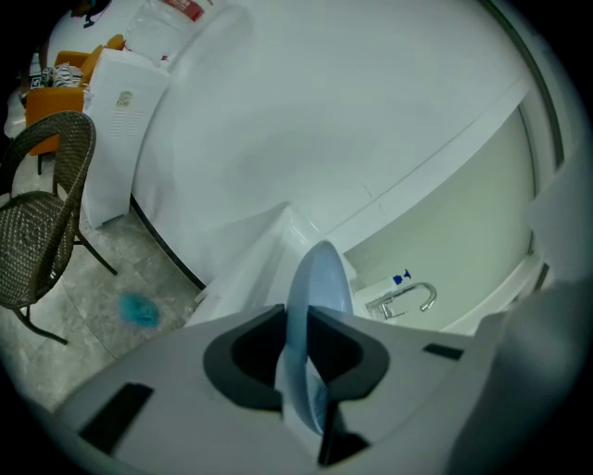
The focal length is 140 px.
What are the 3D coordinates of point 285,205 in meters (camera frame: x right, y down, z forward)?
(-0.032, -0.103, 0.437)

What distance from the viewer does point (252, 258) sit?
193 mm

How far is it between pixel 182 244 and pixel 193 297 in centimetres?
35.2

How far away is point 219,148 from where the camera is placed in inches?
15.32

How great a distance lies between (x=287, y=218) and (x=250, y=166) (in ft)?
0.695

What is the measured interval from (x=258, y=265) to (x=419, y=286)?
1.831 feet

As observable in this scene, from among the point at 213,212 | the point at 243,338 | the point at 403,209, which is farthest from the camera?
the point at 213,212

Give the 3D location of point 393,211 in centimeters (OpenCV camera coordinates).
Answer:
(30.9, -8.3, 38.8)

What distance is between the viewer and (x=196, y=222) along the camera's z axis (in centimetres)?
53.2

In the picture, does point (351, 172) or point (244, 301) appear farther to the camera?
point (351, 172)

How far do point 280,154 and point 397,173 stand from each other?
351 millimetres

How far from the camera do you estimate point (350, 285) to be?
0.475m

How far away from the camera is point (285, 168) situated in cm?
39.0

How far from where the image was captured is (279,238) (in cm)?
28.6

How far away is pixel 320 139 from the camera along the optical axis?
0.341m

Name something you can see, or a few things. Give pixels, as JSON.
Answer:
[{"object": "plate", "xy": [314, 298]}, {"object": "blue scrap", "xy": [138, 308]}]

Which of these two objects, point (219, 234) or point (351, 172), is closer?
point (351, 172)

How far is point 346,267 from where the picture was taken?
0.489 m
